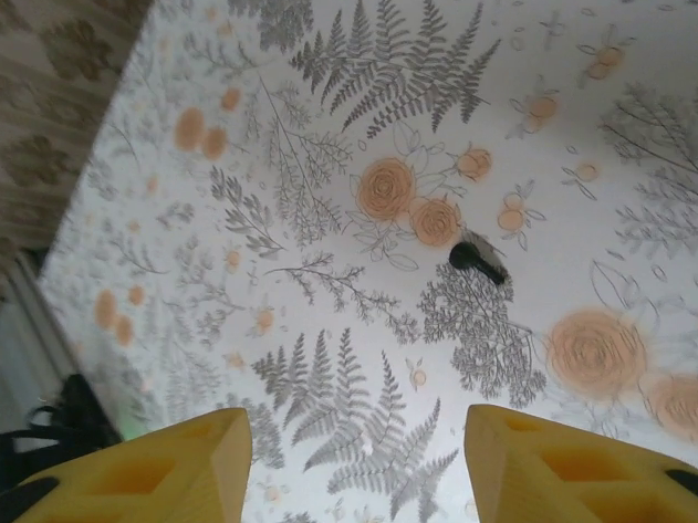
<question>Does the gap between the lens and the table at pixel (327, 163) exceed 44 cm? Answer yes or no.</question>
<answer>no</answer>
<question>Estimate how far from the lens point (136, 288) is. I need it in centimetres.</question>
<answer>The depth is 41.2 cm.</answer>
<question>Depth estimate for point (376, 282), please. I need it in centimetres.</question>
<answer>About 27.2 cm.</answer>
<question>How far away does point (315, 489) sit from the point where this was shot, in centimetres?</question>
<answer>Somewhere near 28.2 cm.</answer>
